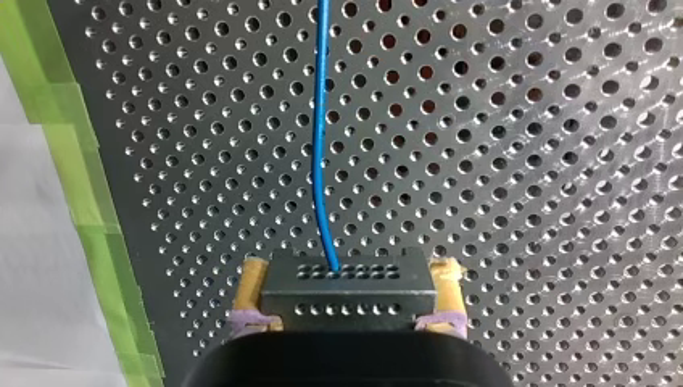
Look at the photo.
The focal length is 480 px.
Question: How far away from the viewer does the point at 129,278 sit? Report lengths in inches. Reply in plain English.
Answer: From the viewpoint of this photo, the point at 129,278 is 15.5 in away.

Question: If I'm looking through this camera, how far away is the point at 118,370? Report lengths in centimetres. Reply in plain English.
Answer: Measured from the camera, the point at 118,370 is 44.4 cm away.

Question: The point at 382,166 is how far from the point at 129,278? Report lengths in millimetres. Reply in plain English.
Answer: The distance separating the point at 129,278 and the point at 382,166 is roughly 229 mm.

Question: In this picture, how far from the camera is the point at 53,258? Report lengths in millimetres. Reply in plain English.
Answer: From the viewpoint of this photo, the point at 53,258 is 407 mm away.

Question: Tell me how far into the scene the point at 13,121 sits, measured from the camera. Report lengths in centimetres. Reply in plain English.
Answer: The camera is separated from the point at 13,121 by 35.5 cm.

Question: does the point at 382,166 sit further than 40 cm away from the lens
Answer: no

